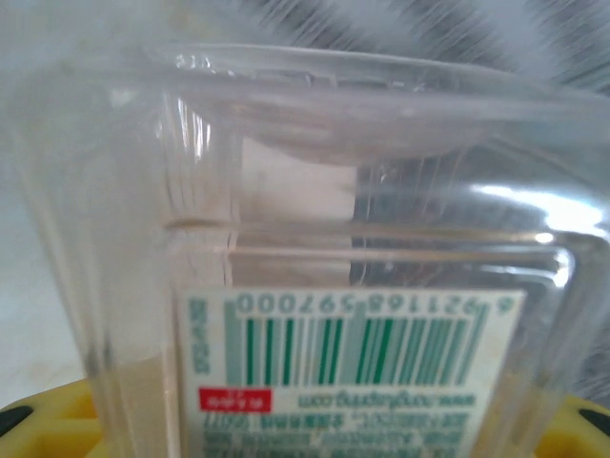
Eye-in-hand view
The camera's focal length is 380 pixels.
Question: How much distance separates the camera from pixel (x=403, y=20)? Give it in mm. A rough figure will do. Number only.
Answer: 535

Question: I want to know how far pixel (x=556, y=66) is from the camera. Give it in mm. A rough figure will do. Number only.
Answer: 647

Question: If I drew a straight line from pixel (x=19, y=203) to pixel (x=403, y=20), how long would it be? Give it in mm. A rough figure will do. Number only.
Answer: 525

